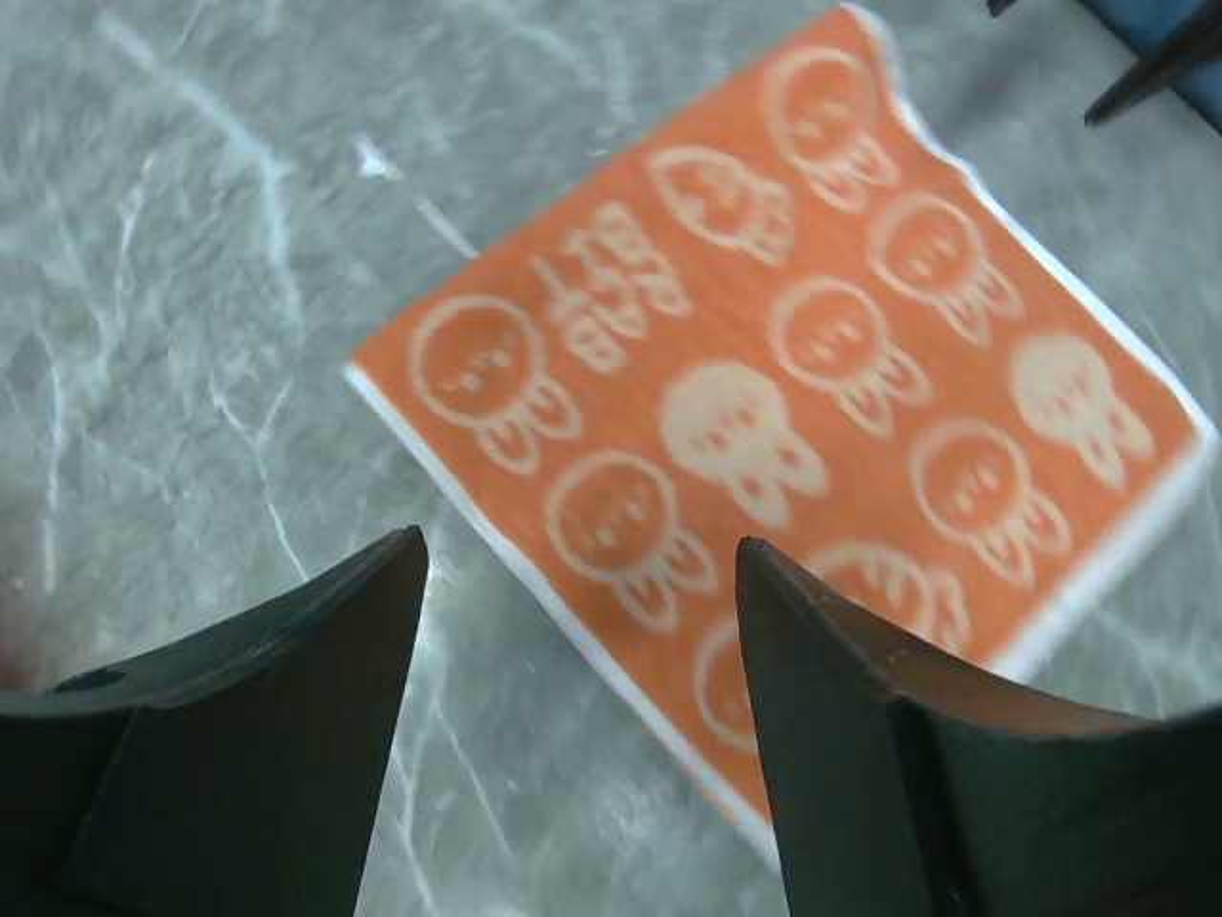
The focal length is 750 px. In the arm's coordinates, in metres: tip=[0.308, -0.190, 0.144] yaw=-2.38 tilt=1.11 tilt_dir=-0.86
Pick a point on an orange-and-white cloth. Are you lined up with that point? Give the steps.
Orange-and-white cloth: pixel (783, 333)
Going straight down, the gripper lands at: (560, 591)
Gap right in the image ~ 0.085 m
Gap up in the image ~ 0.100 m
Image right, in the arm's axes = (cos(yaw), sin(yaw)) = (cos(-2.38), sin(-2.38)) = (-0.724, -0.690)
Image up, in the arm's axes = (-sin(yaw), cos(yaw)) = (0.690, -0.724)
Move = gap right * image right + gap up * image up = 0.085 * (-0.724, -0.690) + 0.100 * (0.690, -0.724) = (0.007, -0.131) m
New position = tip + move = (0.308, -0.190) + (0.007, -0.131) = (0.315, -0.321) m
Distance to move = sqrt(0.007**2 + (-0.131)**2) = 0.131 m
Lined up (within 0.02 m)? 0.131 >= 0.02, so no
